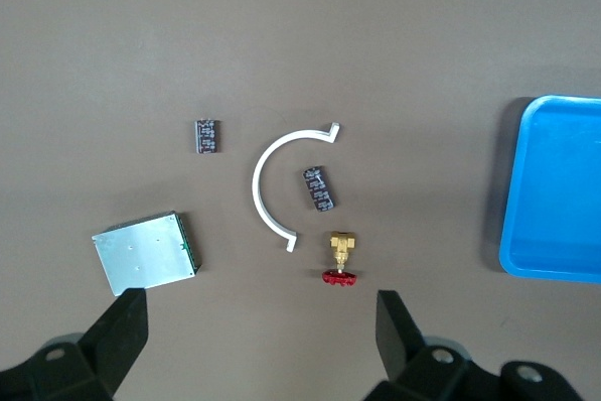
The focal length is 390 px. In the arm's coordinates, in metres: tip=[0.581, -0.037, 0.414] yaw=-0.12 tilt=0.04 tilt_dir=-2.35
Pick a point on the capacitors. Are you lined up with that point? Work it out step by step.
Capacitors: at (206, 135)
Spot straight below the gripper: (286, 171)
Gap right in the image: about -0.111 m
Gap up in the image: about 0.057 m
Image right, in the arm's axes = (cos(yaw), sin(yaw)) = (cos(-0.12), sin(-0.12)) = (0.993, -0.120)
Image up, in the arm's axes = (-sin(yaw), cos(yaw)) = (0.120, 0.993)
Move = gap right * image right + gap up * image up = -0.111 * (0.993, -0.120) + 0.057 * (0.120, 0.993) = (-0.103, 0.070) m
Target = tip + move = (0.581, -0.037) + (-0.103, 0.070) = (0.478, 0.033) m
Distance to move = sqrt((-0.103)^2 + 0.070^2) = 0.125 m
Lined up (within 0.02 m)? 0.125 >= 0.02, so no
